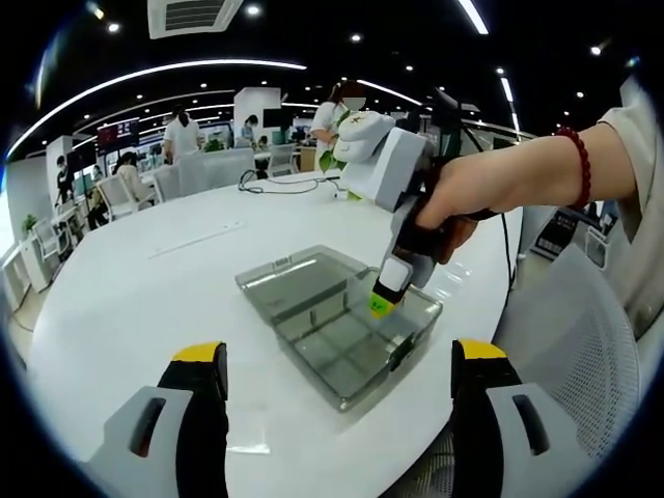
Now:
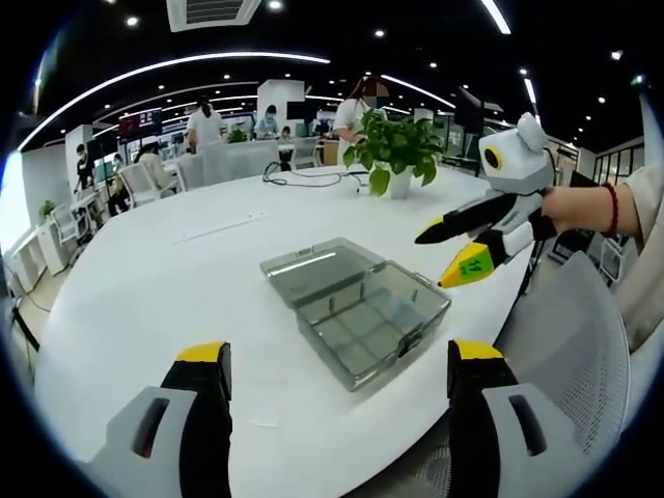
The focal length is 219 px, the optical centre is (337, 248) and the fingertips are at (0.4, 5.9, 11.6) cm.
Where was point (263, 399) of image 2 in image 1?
[248, 424]
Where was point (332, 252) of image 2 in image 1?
[311, 260]
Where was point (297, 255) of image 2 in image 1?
[274, 266]
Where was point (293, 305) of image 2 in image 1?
[271, 321]
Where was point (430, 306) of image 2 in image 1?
[419, 313]
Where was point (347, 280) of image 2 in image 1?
[329, 290]
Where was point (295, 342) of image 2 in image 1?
[276, 362]
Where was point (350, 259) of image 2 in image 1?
[330, 268]
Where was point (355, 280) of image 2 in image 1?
[337, 290]
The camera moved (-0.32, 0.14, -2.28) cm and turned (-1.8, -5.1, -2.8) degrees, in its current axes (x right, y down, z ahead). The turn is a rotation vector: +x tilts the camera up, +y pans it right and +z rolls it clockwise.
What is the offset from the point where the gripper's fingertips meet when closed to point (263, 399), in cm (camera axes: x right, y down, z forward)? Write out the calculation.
Match in image 1: (248, 424)
Lens distortion: too large to triangulate
Depth by eye ≈ 17.6 cm
Right of the camera ≈ -7.6 cm
Down from the camera ≈ 15.6 cm
Offset = (right, down, depth) − fingertips = (-7.6, 15.6, 17.6) − (0.4, 5.9, 11.6) = (-8.0, 9.7, 6.0) cm
Between the fingers? no
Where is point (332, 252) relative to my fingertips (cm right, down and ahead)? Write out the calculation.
Match in image 1: (311, 260)
Lens distortion: small
Without the rotation = (311, 260) rotated by (1.8, 5.1, 2.8) degrees = (330, 252)
Shift in x = 330 − 332 = -2 px, too small to triangulate
Depth by eye ≈ 37.7 cm
Right of the camera = (x − centre x) × depth / focal length = (332 − 337) × 37.7 / 219 = -0.9 cm
Down from the camera = (y − centre y) × depth / focal length = (252 − 248) × 37.7 / 219 = 0.7 cm
Offset = (right, down, depth) − fingertips = (-0.9, 0.7, 37.7) − (0.4, 5.9, 11.6) = (-1.3, -5.2, 26.1) cm
Between the fingers? no
